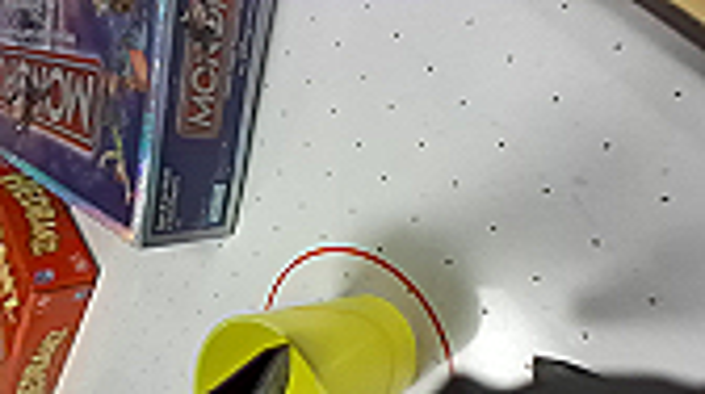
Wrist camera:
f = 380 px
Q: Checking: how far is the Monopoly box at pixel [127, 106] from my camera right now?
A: 207 millimeters
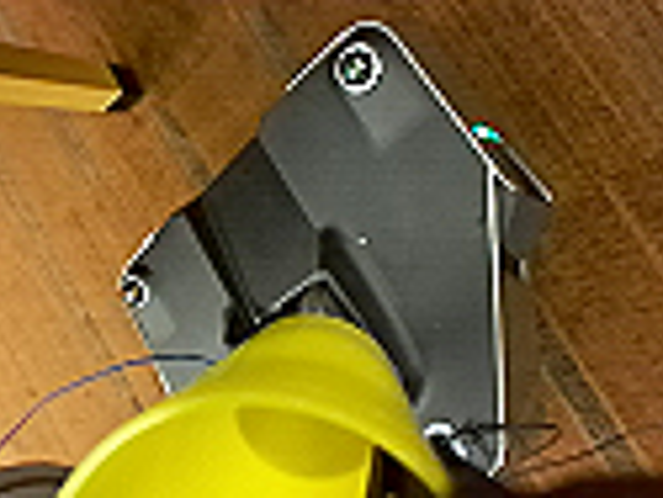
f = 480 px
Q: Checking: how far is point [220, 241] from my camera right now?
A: 767 millimeters
